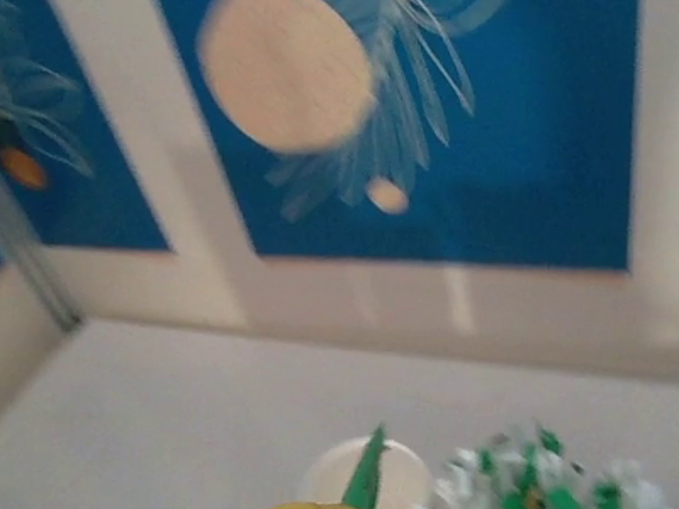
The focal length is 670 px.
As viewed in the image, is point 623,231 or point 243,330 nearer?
point 623,231

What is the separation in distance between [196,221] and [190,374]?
205mm

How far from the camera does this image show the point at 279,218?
2.486 feet

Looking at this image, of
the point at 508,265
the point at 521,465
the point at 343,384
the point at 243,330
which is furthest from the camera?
the point at 243,330

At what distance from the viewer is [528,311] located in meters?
0.717

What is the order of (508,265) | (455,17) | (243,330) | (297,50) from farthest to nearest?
(243,330) > (508,265) > (297,50) > (455,17)

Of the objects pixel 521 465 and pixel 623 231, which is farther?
pixel 623 231

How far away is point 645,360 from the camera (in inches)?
27.60

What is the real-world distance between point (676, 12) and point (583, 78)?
7.7 cm

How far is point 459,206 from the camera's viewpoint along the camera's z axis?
0.662 m

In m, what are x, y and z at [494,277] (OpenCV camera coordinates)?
(0.162, 0.025, 0.704)

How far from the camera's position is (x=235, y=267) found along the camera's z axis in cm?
84.1

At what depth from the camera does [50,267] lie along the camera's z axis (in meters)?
0.992

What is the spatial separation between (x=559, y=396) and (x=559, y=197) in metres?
0.221

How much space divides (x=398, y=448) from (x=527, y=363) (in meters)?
0.344

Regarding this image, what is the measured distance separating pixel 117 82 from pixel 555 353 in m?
0.560

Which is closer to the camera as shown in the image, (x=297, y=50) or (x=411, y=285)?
(x=297, y=50)

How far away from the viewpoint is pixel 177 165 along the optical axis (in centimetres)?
76.4

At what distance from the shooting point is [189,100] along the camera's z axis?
27.48 inches

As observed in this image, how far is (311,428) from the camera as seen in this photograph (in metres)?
0.746

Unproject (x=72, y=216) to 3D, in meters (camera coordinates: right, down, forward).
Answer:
(-0.363, -0.052, 0.895)

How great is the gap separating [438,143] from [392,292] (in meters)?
0.208

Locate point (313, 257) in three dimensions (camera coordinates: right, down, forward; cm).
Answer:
(-3.1, 0.4, 77.9)
